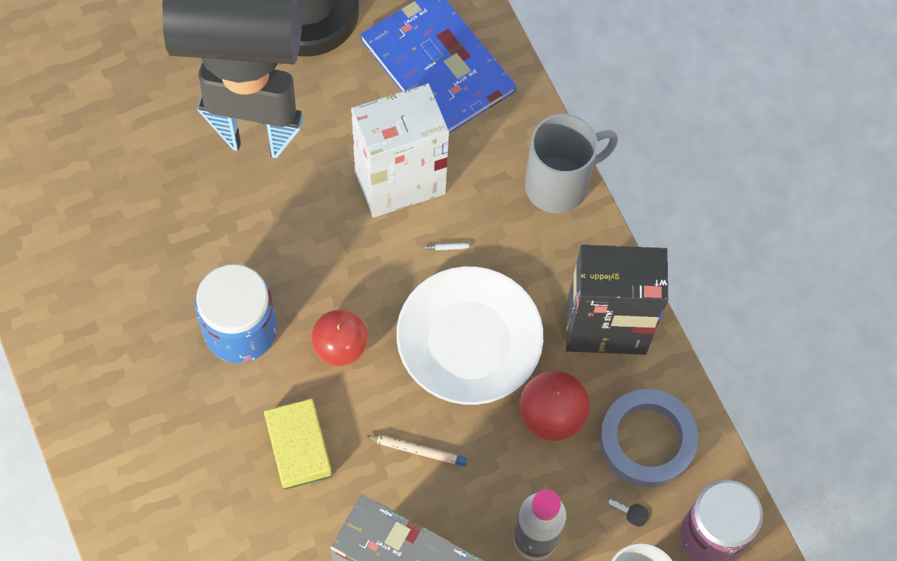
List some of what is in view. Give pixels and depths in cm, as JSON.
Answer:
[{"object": "box", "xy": [616, 299], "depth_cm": 182.0}]

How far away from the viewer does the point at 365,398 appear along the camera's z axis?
195.4 cm

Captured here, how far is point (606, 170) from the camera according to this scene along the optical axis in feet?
9.29

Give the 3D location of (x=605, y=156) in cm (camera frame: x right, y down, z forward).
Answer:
(19.2, -15.1, 204.1)

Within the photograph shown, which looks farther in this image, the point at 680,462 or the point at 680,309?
the point at 680,309

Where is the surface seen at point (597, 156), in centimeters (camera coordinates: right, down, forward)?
(18.3, -15.2, 204.5)

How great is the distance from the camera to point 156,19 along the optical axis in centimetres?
213.8

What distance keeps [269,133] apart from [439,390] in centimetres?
42.4

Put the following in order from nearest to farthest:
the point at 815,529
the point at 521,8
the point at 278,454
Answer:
the point at 278,454
the point at 815,529
the point at 521,8

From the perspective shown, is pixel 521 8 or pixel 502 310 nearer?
pixel 502 310

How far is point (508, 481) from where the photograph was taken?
6.301 ft

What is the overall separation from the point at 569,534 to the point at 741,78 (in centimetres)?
124.9

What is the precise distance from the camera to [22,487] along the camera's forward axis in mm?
2598

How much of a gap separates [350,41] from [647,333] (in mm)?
554

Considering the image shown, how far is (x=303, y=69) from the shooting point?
2.12 m

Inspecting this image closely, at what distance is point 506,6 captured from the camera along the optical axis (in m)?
2.16

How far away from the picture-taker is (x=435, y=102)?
1912 millimetres

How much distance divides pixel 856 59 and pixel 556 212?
43.25 inches
